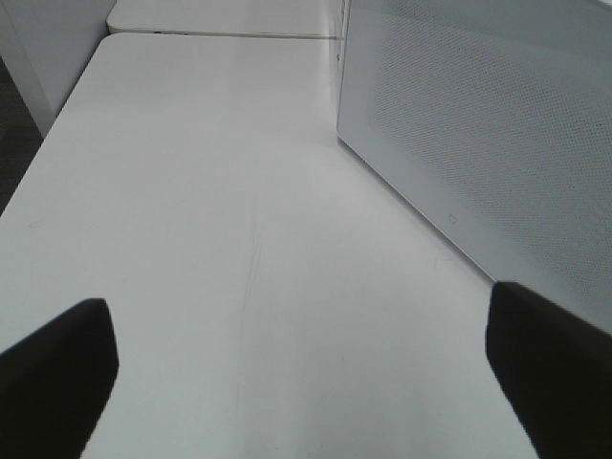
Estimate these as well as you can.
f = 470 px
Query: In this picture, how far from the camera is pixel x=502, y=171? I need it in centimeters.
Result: 36.2 centimeters
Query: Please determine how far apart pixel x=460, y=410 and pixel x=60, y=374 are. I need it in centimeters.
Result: 33.6 centimeters
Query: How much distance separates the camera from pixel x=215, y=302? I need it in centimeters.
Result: 42.0 centimeters
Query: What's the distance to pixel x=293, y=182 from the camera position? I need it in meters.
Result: 0.520 meters
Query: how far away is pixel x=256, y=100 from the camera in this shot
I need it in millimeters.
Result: 618 millimeters
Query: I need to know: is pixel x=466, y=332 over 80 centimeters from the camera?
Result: no
